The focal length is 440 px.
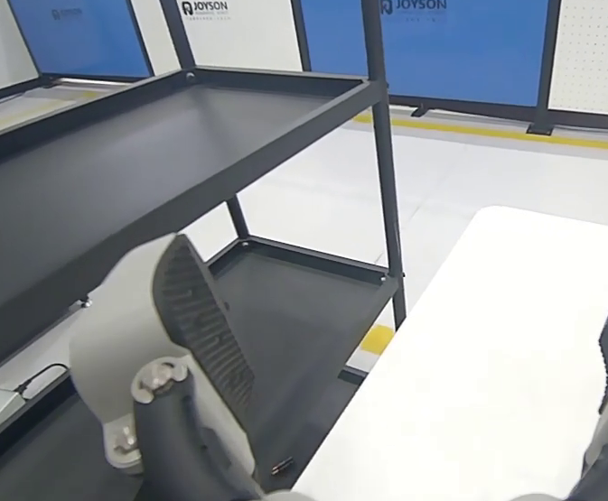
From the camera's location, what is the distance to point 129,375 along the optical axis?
0.091m

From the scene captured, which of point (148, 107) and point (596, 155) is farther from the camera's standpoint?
point (596, 155)

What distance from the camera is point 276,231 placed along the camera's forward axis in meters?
1.682

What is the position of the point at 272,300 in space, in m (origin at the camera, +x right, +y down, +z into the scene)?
(-0.053, 0.087, 0.786)

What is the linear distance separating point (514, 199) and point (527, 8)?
3.201 ft

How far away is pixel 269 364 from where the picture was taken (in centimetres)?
66.5

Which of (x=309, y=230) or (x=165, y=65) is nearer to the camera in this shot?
(x=309, y=230)

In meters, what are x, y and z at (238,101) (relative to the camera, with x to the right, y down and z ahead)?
(-0.087, -0.201, 0.610)

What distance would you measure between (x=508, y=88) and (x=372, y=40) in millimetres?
1877

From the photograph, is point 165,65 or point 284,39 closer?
point 284,39

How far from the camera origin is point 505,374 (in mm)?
331

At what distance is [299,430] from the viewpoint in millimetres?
560

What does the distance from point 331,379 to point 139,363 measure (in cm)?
55.2

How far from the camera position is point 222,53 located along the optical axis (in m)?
2.837

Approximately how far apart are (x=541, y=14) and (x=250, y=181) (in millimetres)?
2076

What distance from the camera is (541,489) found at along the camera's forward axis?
254mm

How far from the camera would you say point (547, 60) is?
6.164 feet
